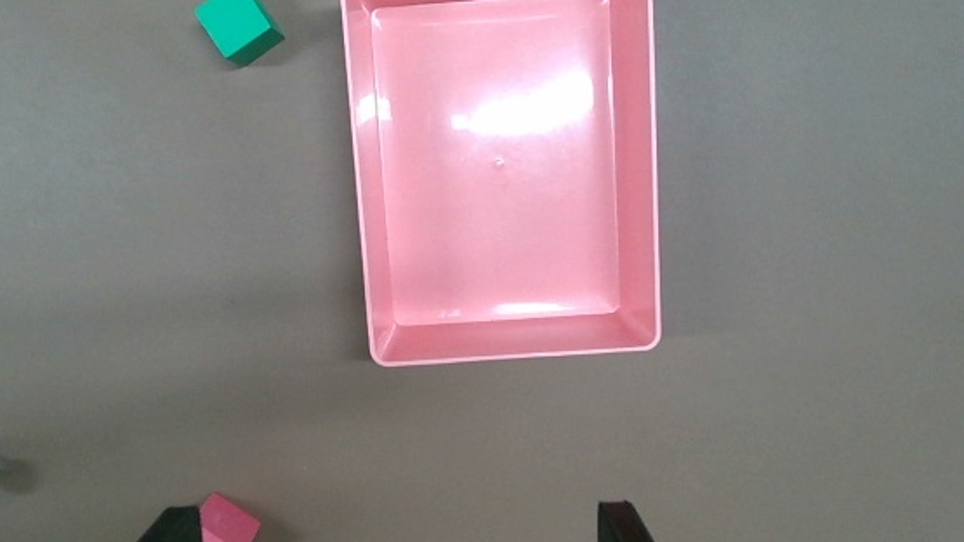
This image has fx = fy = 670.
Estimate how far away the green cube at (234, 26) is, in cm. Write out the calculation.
Actual size ≈ 5.0 cm
Edge pixels: (214, 41), (263, 7)
Size in the image = sqrt((263 - 214)^2 + (41 - 7)^2) = 60 px
Depth = focal length * actual size / size in the image = 670 * 5.0 / 60 = 55.8 cm
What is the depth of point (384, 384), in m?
0.663
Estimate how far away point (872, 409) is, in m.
0.654
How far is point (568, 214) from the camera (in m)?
0.633
